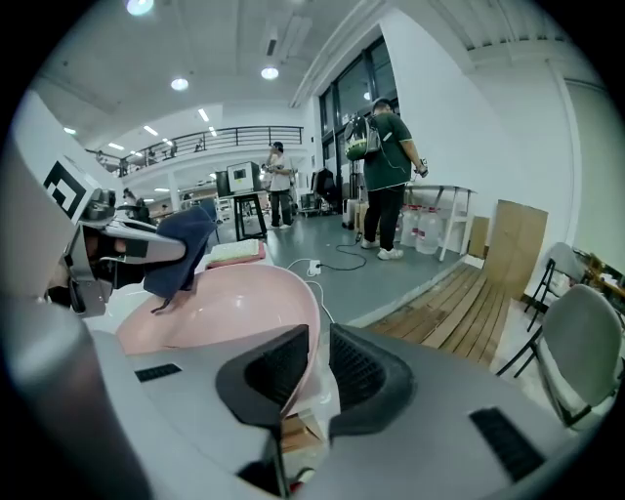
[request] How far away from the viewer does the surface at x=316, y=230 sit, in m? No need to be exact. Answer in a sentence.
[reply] The camera is 2.7 m from the surface at x=316, y=230.
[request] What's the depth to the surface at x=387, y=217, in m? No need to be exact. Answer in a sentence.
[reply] I'd say 1.3 m.
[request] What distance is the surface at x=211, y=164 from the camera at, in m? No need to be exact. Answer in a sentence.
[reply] I'd say 4.2 m.
